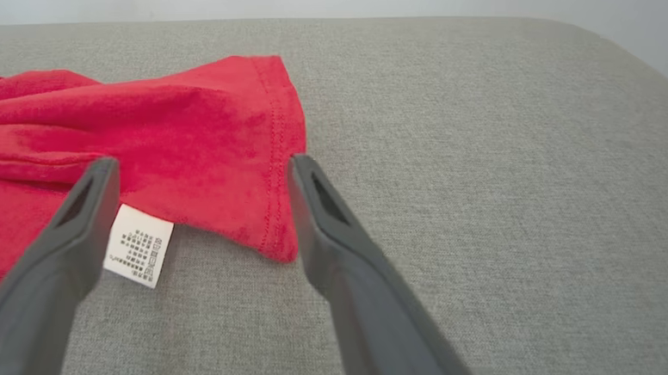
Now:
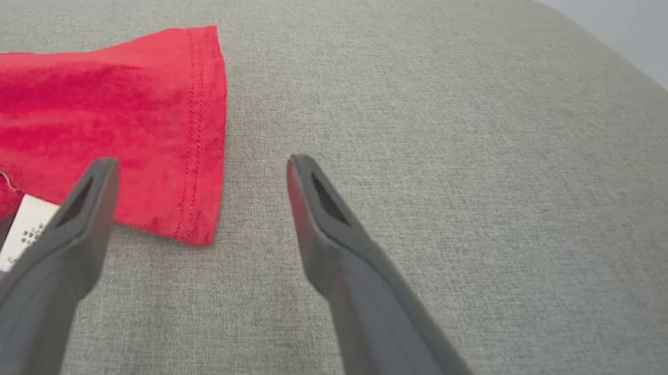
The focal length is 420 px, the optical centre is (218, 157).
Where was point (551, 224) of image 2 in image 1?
[615, 257]
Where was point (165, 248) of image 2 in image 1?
[230, 269]
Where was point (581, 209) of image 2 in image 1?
[645, 242]
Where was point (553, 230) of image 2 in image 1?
[618, 262]
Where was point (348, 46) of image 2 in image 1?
[398, 75]
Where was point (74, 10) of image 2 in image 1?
[129, 38]
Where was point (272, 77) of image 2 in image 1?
[325, 105]
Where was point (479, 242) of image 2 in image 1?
[543, 273]
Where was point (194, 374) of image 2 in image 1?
out of view
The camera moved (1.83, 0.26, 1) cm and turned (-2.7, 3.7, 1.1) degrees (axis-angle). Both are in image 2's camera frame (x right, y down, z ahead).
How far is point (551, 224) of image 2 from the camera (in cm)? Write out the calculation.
In image 1: (615, 257)
Lens distortion: too large to triangulate
Estimated depth ~ 19.8 cm
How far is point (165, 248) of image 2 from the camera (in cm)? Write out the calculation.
In image 1: (230, 269)
Lens distortion: small
Without the rotation = (230, 269) rotated by (2.7, -3.7, -1.1) degrees = (205, 248)
Disparity in x = 205 - 165 = 40 px
Pixels from centre = 205 - 218 = -13 px
Depth = (focal length * move right - pixels from centre * move ahead) / disparity = (420 * 1.83 - (-13) * 1) / 40 = (768.6 - (-13)) / 40 = 781.6 / 40 = 19.5 cm
